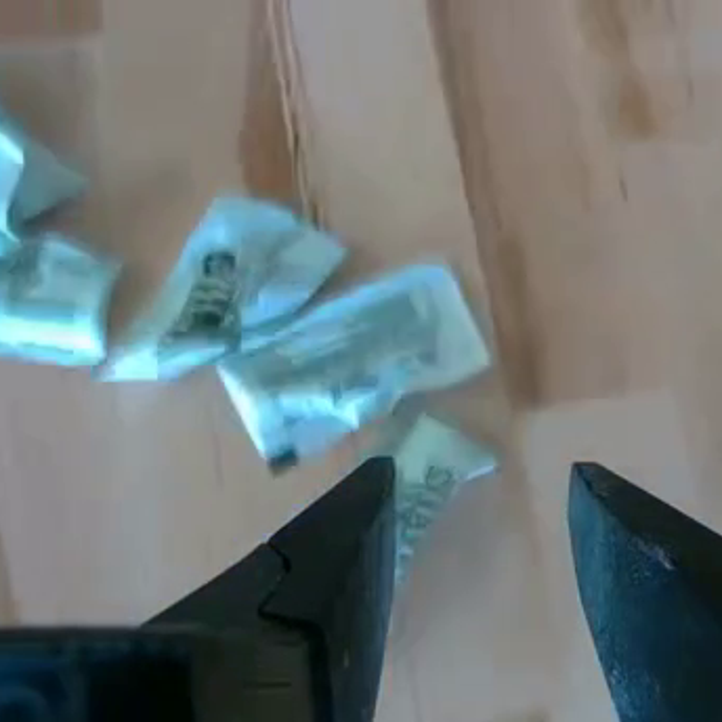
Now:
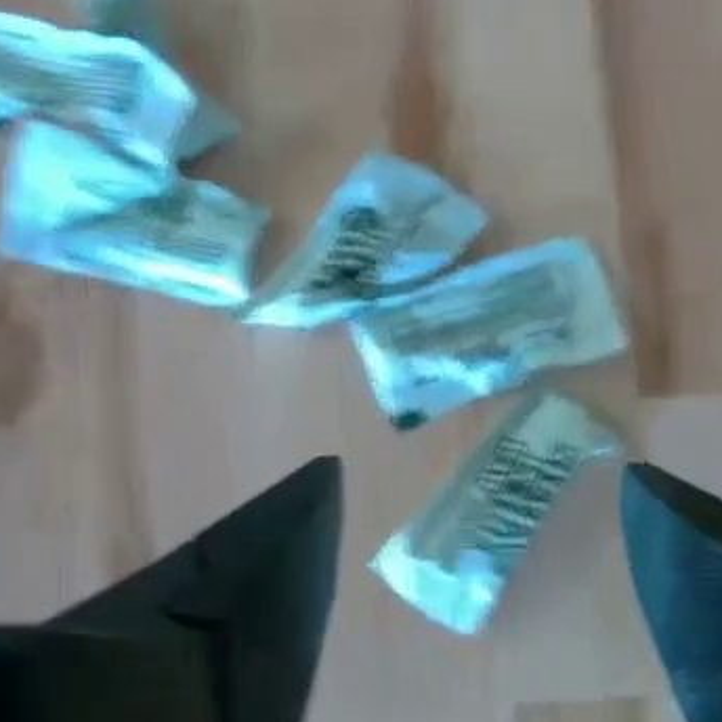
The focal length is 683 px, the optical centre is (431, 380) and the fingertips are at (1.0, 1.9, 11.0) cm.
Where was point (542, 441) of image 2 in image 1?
[418, 468]
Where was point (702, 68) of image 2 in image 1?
[541, 86]
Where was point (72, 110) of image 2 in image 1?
out of view
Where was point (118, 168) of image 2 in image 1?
out of view
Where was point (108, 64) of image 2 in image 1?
out of view
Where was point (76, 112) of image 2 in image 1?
out of view
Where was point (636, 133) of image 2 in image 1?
[485, 154]
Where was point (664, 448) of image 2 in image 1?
[539, 460]
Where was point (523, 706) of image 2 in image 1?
out of view
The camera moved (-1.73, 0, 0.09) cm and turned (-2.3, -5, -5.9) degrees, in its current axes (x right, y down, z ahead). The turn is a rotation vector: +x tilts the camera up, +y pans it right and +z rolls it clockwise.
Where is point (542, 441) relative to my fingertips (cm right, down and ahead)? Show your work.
Same point in image 1: (418, 468)
Lens distortion: small
With the camera's turn undone = (418, 468) rotated by (2.3, 5, 5.9) degrees = (470, 442)
Disparity in x = 470 - 542 = -72 px
Pixels from centre = 470 - 431 = 39 px
Depth = (focal length * move right - pixels from centre * move ahead) / disparity = (683 * (-1.73) - 39 * 0.09) / (-72) = (-1181.59 - 3.51) / (-72) = -1185.1 / (-72) = 16.5 cm
Right of the camera = (x - centre x) * depth / focal length = (542 - 431) * 16.5 / 683 = 2.7 cm
Down from the camera = (y - centre y) * depth / focal length = (441 - 380) * 16.5 / 683 = 1.5 cm
Offset = (right, down, depth) - fingertips = (2.7, 1.5, 16.5) - (1.0, 1.9, 11.0) = (1.7, -0.4, 5.5) cm
Would closing now pinch that exact spot? no
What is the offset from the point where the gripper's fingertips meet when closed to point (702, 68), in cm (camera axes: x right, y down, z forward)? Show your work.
Same point in image 1: (541, 86)
Lens distortion: small
With the camera's turn undone = (541, 86) rotated by (2.3, 5, 5.9) degrees = (638, 63)
Disparity in x = 638 - 702 = -64 px
Pixels from centre = 638 - 431 = 207 px
Depth = (focal length * move right - pixels from centre * move ahead) / disparity = (683 * (-1.73) - 207 * 0.09) / (-64) = (-1181.59 - 18.63) / (-64) = -1200.22 / (-64) = 18.8 cm
Right of the camera = (x - centre x) * depth / focal length = (702 - 431) * 18.8 / 683 = 7.5 cm
Down from the camera = (y - centre y) * depth / focal length = (68 - 380) * 18.8 / 683 = -8.6 cm
Offset = (right, down, depth) - fingertips = (7.5, -8.6, 18.8) - (1.0, 1.9, 11.0) = (6.5, -10.5, 7.8) cm
Would closing now pinch that exact spot? no
